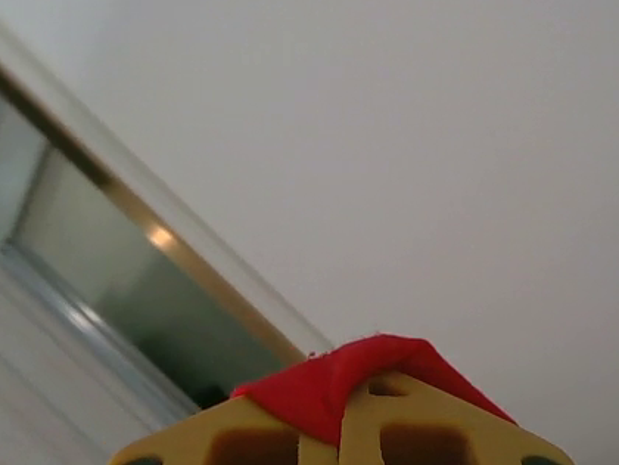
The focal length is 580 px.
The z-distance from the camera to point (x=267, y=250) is 33.1 inches.
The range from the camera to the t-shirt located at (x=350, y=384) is 3.0 inches.
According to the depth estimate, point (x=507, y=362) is 29.0 inches from the camera.
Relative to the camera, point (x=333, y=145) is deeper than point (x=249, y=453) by 23.9 inches.
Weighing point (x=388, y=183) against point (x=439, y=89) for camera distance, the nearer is point (x=439, y=89).
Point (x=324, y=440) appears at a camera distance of 2.7 inches.
